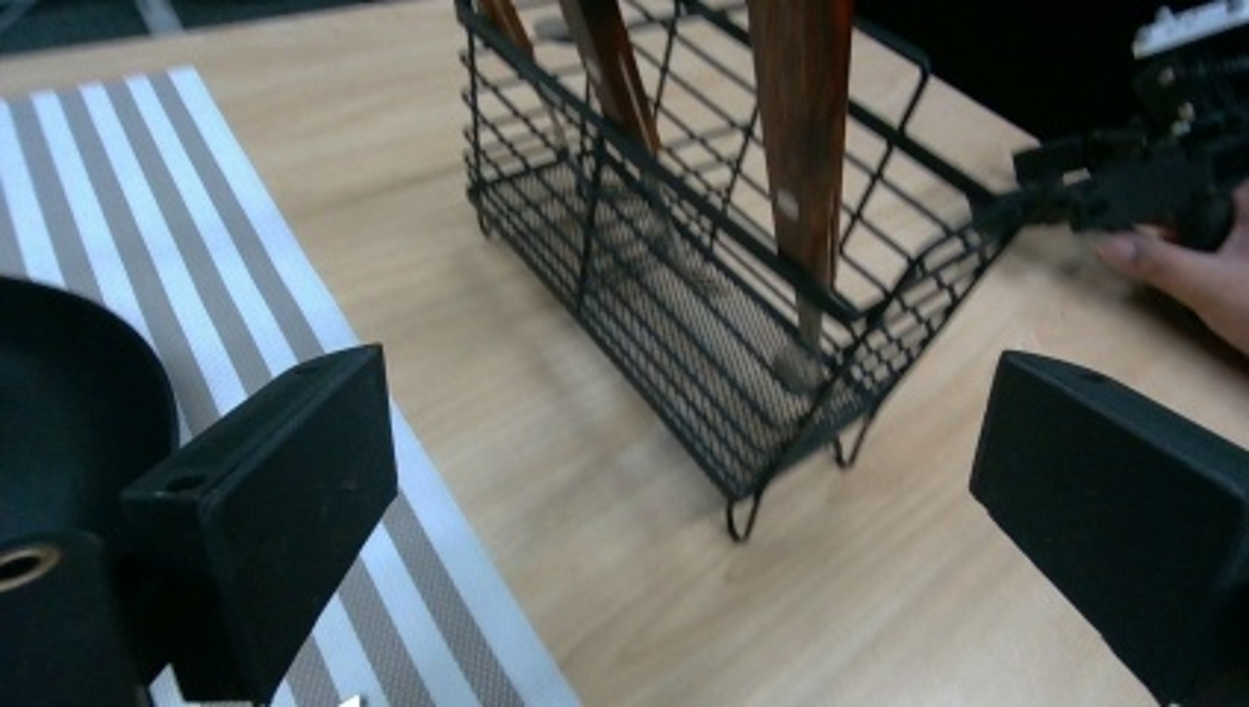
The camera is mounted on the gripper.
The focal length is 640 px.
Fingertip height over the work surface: 140 millimeters.
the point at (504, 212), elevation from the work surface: 15 millimeters.
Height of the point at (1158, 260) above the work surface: 35 millimeters.
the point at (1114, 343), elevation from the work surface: 0 millimeters.
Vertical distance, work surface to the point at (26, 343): 15 millimeters.
